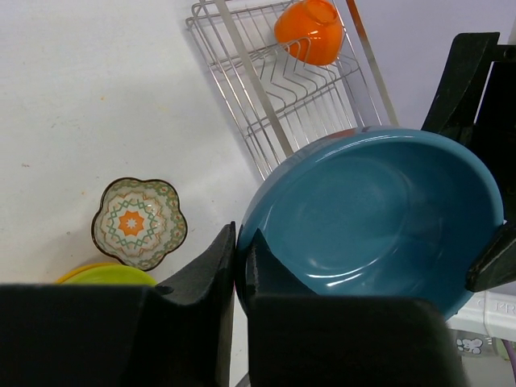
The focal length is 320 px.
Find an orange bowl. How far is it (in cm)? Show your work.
Position in the image: (309, 30)
Edges: (274, 32), (343, 32)
Span in pixels = 343 − 274 = 69 px
Physical span ≈ 11.0 cm
Distance = focal length × physical span ÷ span in pixels = 320 × 11.0 ÷ 69 = 51.0 cm
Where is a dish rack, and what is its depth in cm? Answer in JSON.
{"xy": [287, 102], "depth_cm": 54.4}
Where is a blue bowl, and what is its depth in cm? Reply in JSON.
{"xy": [385, 213], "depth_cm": 16.3}
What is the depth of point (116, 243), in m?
0.334
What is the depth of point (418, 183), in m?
0.150
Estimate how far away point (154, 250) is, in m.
0.351
